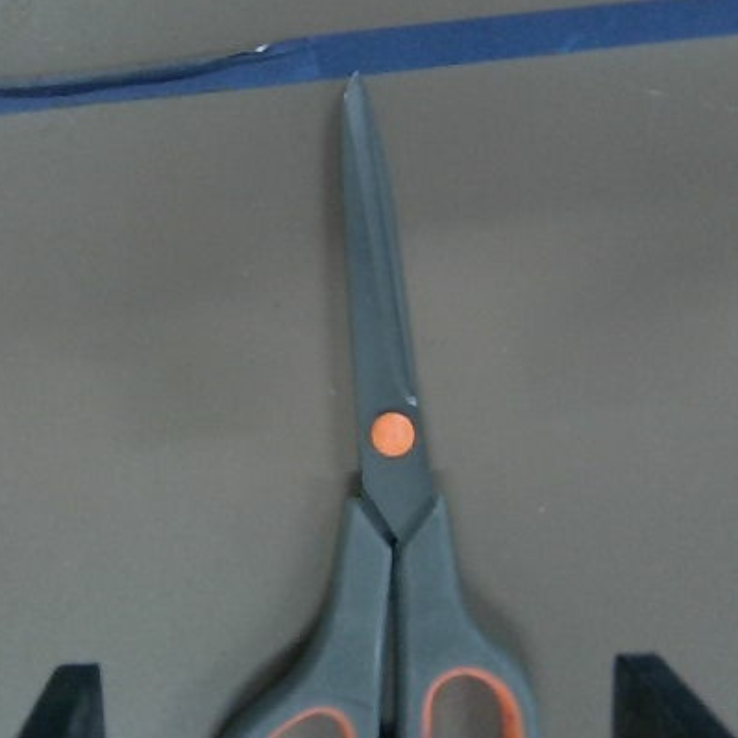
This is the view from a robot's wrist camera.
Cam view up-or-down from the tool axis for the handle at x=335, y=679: Down
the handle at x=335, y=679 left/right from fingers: 0.1 cm to the left
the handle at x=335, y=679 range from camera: 19.8 cm
